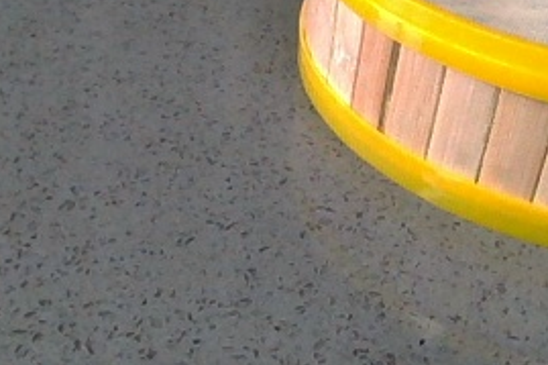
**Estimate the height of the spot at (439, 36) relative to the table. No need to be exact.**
6 centimeters

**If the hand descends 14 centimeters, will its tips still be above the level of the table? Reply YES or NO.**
NO

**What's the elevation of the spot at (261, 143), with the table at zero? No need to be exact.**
0 centimeters

